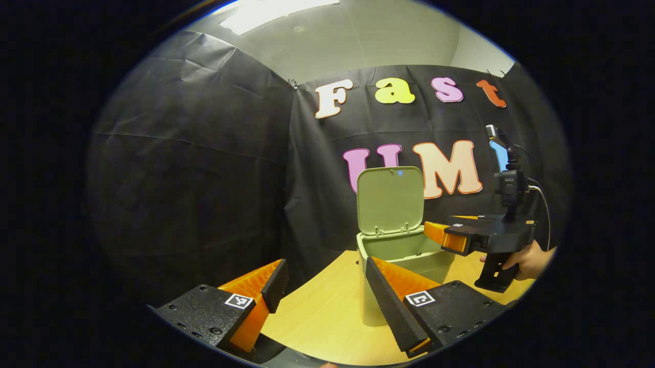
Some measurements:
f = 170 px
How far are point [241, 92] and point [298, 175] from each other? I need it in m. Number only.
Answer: 0.635
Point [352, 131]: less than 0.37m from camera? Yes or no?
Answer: no
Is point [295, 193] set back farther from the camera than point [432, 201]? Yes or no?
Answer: yes
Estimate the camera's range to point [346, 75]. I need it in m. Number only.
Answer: 0.826
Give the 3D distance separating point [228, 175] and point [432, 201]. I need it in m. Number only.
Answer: 0.886
